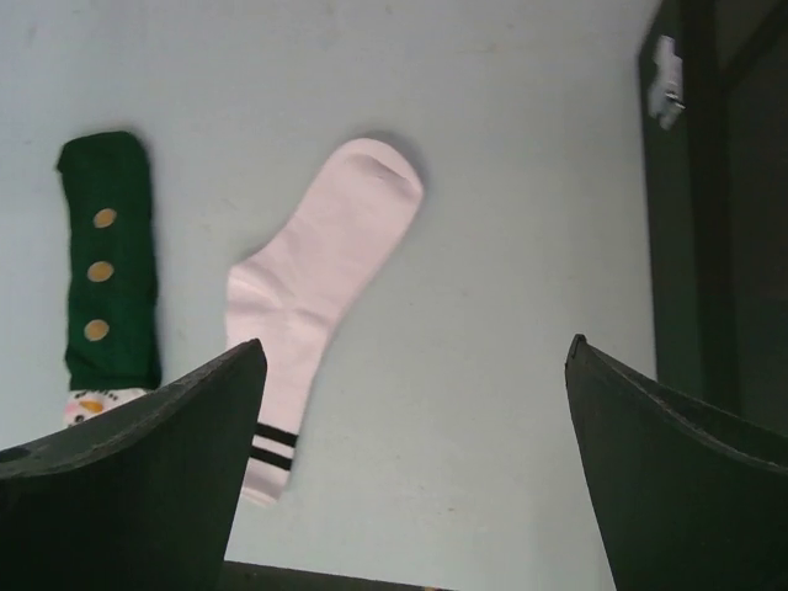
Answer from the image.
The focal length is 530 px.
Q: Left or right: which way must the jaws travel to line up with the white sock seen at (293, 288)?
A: left
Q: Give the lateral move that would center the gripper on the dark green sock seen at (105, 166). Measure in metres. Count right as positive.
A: -0.258
